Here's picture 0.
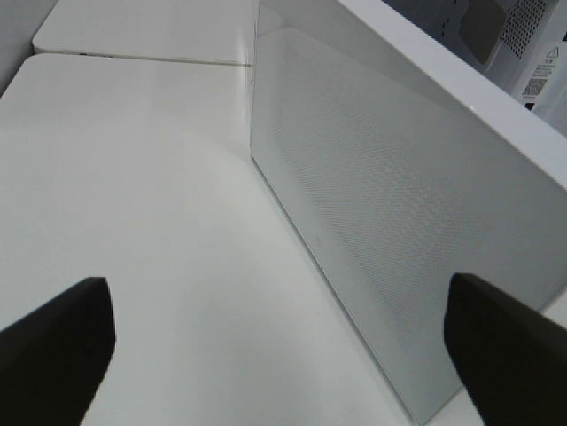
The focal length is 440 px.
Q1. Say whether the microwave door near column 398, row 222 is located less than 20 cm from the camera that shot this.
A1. no

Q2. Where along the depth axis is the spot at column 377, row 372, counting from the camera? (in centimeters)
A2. 37.2 cm

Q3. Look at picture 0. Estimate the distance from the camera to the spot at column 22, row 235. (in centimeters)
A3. 44.1 cm

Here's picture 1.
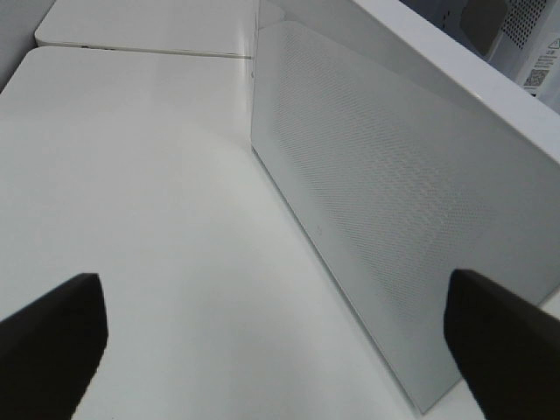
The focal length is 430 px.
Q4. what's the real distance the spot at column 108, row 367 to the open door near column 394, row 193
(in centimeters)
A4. 26.2 cm

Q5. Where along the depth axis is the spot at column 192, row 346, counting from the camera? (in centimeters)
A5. 36.5 cm

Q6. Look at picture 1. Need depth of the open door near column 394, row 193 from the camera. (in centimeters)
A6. 28.9 cm

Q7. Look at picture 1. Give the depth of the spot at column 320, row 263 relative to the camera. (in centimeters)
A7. 43.2 cm

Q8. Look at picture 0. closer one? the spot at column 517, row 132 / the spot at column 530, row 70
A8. the spot at column 517, row 132

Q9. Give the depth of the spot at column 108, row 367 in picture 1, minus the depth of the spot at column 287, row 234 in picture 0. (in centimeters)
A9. -11.8 cm

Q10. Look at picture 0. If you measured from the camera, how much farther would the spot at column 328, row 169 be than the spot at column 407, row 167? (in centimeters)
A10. 9.5 cm

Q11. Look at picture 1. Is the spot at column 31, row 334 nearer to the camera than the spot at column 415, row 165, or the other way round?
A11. the spot at column 31, row 334

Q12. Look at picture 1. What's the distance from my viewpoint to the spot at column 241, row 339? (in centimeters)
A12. 37.2 cm

